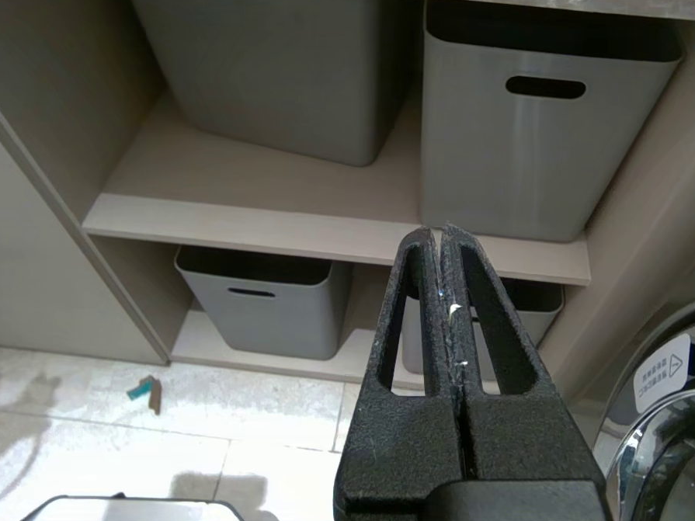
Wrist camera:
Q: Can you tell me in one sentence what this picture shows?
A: A black gripper points toward a pale shelving unit holding grey bins, with a tiled floor below and part of a shiny round appliance-like object at the right.
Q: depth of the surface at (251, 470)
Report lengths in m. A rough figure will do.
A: 0.97m
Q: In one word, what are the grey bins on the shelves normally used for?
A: Storage
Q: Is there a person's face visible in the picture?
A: No, there is no face in view.
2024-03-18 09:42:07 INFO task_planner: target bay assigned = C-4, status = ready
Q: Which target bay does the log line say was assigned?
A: Bay C-4
